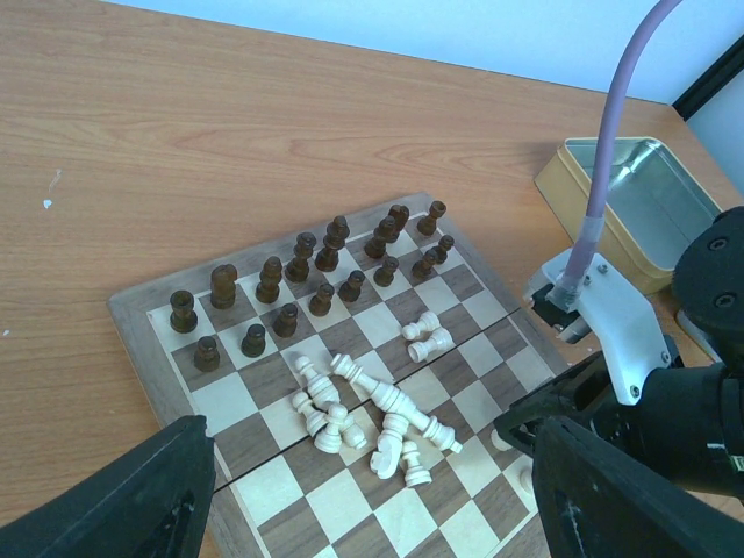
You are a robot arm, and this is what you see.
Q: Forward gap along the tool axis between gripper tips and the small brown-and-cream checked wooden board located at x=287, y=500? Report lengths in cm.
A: 11.1
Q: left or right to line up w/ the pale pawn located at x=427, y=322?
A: right
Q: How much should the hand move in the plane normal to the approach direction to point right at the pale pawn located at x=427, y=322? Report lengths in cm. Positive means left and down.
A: -4.0, 9.9
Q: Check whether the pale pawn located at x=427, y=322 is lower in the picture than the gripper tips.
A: no
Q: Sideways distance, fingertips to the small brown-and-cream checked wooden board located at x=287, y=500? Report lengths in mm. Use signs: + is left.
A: 49
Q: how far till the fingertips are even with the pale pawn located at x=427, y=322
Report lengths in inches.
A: 8.8
